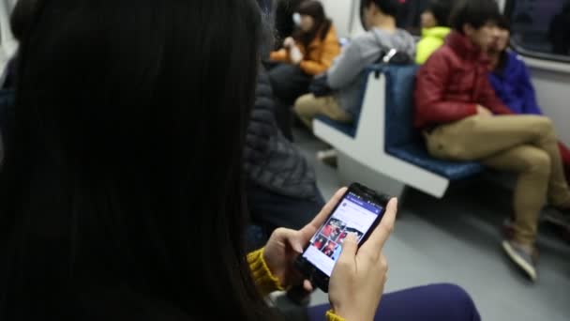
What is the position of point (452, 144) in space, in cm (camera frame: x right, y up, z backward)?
(78, 8, -213)

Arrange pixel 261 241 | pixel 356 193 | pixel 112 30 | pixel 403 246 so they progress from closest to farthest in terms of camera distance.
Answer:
pixel 112 30 < pixel 356 193 < pixel 261 241 < pixel 403 246

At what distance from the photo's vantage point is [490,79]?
2430mm

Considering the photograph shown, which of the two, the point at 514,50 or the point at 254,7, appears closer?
the point at 254,7

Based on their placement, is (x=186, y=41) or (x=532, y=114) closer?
(x=186, y=41)

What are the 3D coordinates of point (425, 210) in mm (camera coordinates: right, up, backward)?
(761, -272, -2480)

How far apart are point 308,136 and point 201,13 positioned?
3.37m

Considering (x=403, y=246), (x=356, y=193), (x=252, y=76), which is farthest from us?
(x=403, y=246)

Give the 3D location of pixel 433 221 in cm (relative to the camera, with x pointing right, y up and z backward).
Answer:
(78, -32, -238)

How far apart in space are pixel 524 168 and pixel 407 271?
71cm

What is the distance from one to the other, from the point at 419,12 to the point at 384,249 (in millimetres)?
2150

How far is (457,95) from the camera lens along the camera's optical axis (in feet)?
7.25

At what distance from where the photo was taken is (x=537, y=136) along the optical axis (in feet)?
6.70

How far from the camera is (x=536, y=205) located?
2.03m

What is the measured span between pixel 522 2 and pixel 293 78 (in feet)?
5.19

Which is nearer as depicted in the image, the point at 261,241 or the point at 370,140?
the point at 261,241

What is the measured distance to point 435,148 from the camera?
7.21ft

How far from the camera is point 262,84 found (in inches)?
48.5

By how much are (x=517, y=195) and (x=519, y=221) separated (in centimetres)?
12

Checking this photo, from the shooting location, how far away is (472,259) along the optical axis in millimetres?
2064

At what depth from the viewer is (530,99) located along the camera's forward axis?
2.49 meters

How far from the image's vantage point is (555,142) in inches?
81.6

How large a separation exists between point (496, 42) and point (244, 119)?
2.26m
